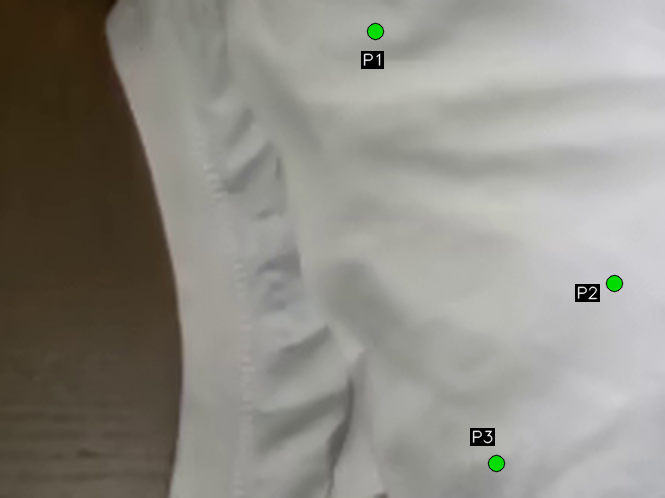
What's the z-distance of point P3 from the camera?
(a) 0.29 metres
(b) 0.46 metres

(a)

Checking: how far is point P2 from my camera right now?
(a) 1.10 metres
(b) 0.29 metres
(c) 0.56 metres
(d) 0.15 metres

(b)

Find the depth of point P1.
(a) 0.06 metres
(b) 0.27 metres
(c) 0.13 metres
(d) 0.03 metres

(b)

